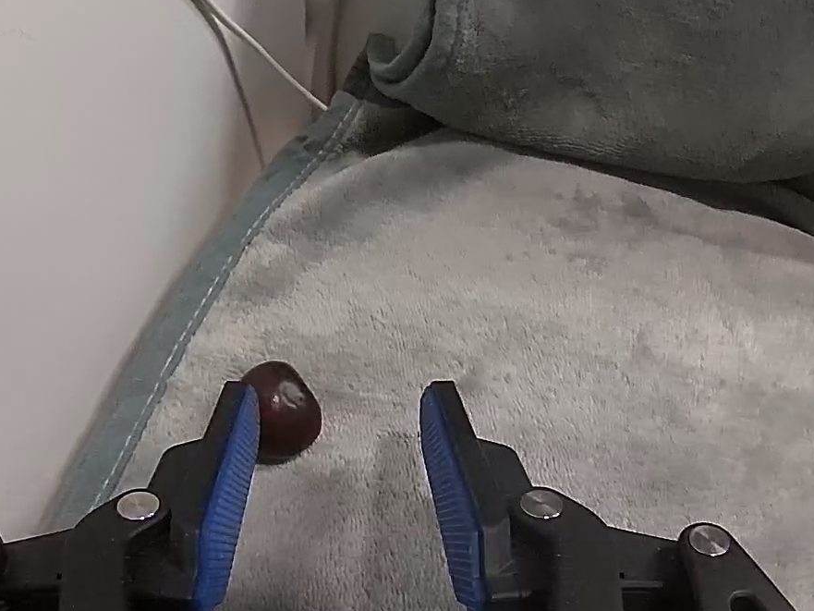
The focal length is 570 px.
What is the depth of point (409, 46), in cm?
17.9
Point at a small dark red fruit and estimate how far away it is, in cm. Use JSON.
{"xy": [285, 407], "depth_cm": 13.1}
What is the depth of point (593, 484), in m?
0.13
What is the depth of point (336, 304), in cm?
16.9
